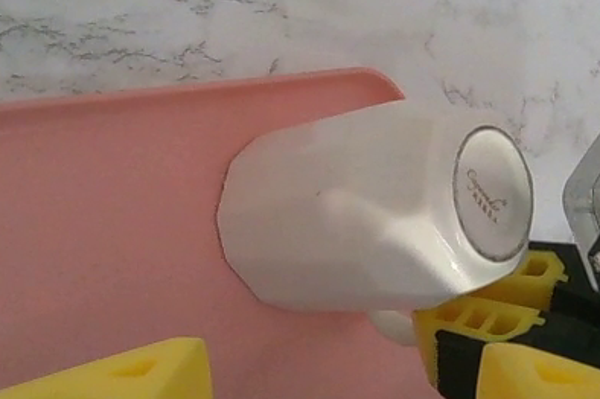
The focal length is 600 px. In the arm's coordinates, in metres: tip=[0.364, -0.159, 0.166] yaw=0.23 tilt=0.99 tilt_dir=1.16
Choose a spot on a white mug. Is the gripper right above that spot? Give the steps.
White mug: at (384, 210)
Where the gripper would land: (57, 339)
Offset right in the image ≈ 0.065 m
Offset up in the image ≈ 0.041 m
Image right, in the arm's axes = (cos(yaw), sin(yaw)) = (cos(0.23), sin(0.23)) = (0.974, 0.228)
Image up, in the arm's axes = (-sin(yaw), cos(yaw)) = (-0.228, 0.974)
Move = offset right × image right + offset up × image up = 0.065 × (0.974, 0.228) + 0.041 × (-0.228, 0.974) = (0.054, 0.055) m
New position = tip + move = (0.364, -0.159) + (0.054, 0.055) = (0.418, -0.104) m
Length of the move = √(0.054² + 0.055²) = 0.077 m
Lined up (within 0.02 m)? 0.077 ≥ 0.02, so no
